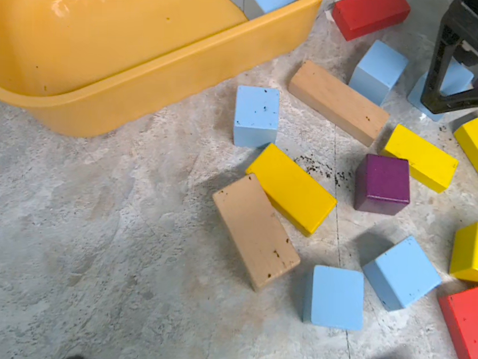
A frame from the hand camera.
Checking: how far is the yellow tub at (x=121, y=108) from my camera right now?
244 millimeters.
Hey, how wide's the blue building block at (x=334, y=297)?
33 millimeters.
